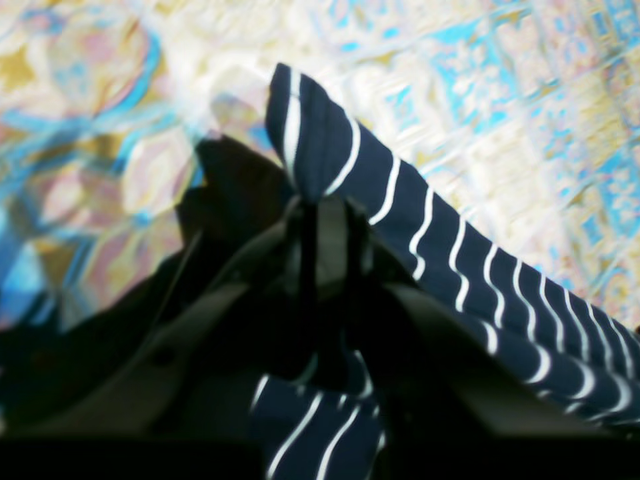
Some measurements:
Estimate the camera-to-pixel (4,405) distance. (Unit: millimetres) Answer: 128 mm.
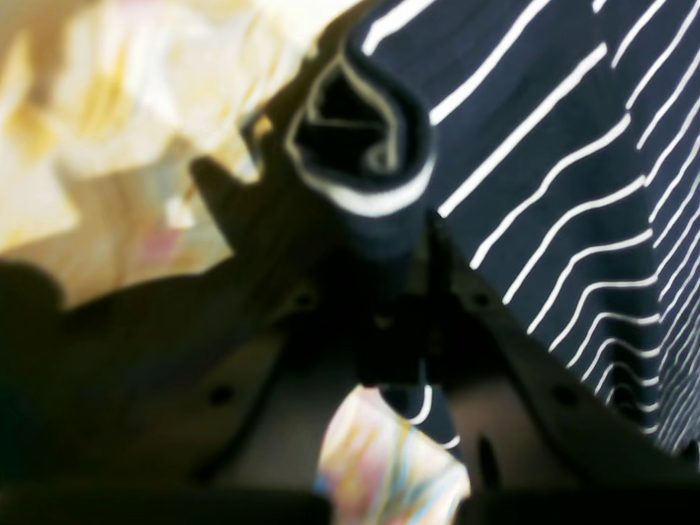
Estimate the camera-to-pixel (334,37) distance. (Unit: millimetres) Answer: 100 mm.
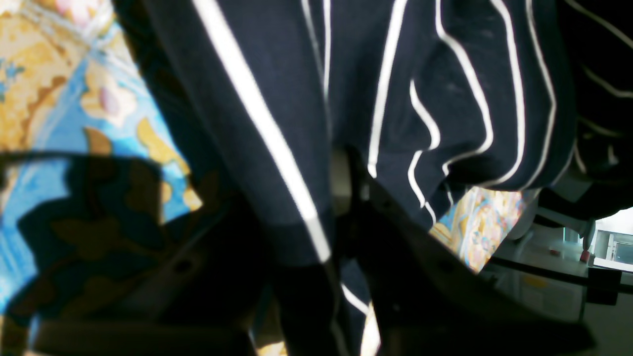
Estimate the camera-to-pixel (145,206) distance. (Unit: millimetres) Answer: 89 mm.
